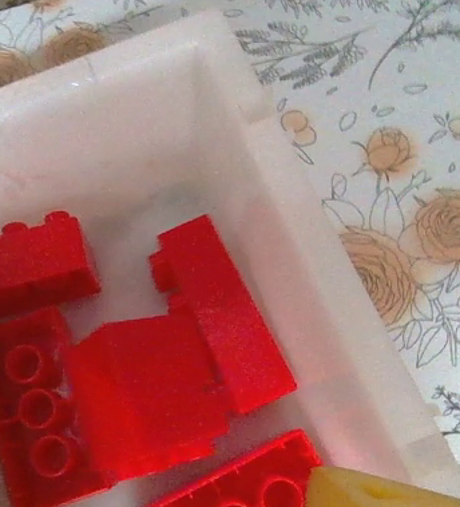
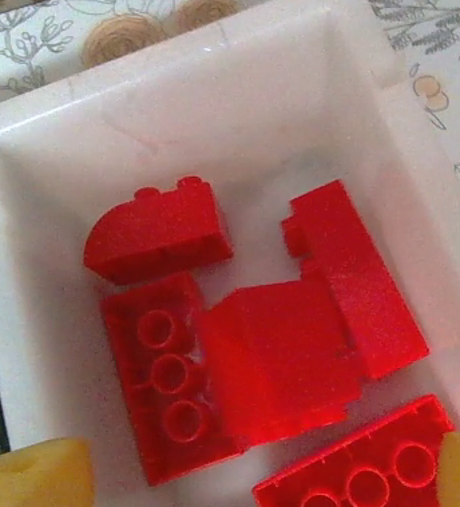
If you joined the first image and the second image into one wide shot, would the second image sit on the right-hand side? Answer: No.
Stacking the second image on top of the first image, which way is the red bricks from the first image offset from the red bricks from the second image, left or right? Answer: Left.
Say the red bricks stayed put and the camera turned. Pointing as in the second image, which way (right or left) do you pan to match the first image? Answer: Right.
